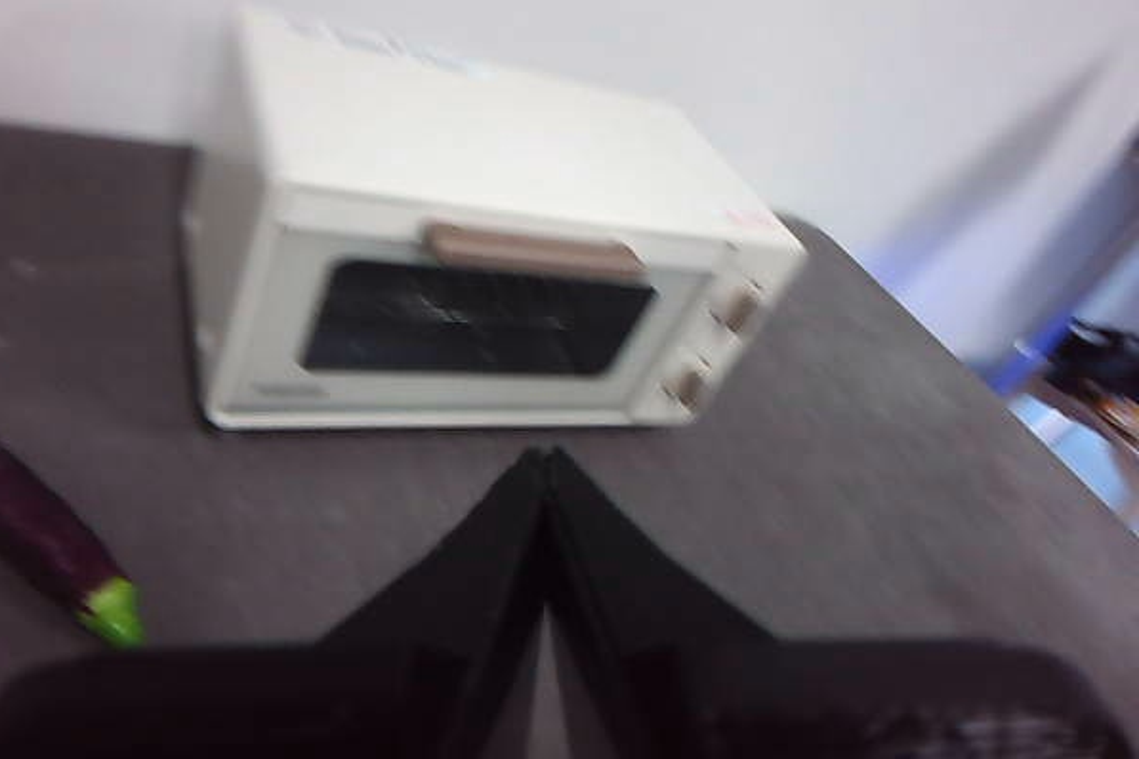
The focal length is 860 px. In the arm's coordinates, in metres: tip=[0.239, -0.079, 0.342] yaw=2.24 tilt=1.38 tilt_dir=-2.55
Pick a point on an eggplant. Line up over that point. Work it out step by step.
Eggplant: pixel (23, 521)
Going straight down, the gripper lands: below the image
Offset right in the image ≈ -0.150 m
Offset up in the image ≈ 0.203 m
Image right, in the arm's axes = (cos(yaw), sin(yaw)) = (cos(2.24), sin(2.24)) = (-0.620, 0.784)
Image up, in the arm's axes = (-sin(yaw), cos(yaw)) = (-0.784, -0.620)
Move = offset right × image right + offset up × image up = -0.150 × (-0.620, 0.784) + 0.203 × (-0.784, -0.620) = (-0.066, -0.243) m
Goal = tip + move = (0.239, -0.079) + (-0.066, -0.243) = (0.173, -0.322) m
Length of the move = √((-0.066)² + (-0.243)²) = 0.252 m
Already lined up (within 0.02 m)? 0.252 ≥ 0.02, so no
